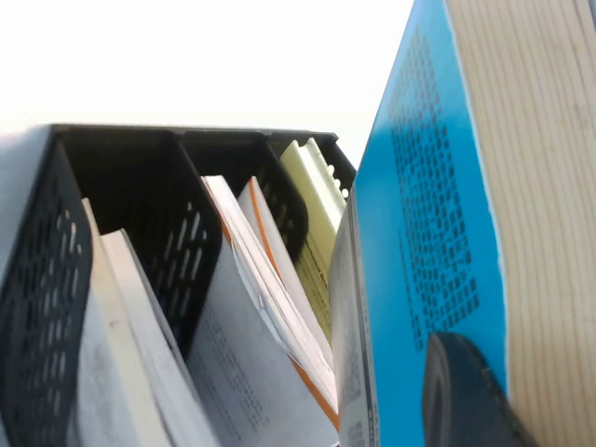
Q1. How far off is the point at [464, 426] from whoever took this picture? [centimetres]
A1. approximately 7.4 cm

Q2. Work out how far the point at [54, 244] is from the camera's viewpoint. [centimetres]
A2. approximately 36.4 cm

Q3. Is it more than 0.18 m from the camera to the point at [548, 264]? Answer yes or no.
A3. no

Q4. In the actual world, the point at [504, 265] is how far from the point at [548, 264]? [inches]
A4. approximately 0.3 in

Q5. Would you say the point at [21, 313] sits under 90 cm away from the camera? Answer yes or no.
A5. yes

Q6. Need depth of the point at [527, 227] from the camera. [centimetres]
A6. approximately 10.9 cm

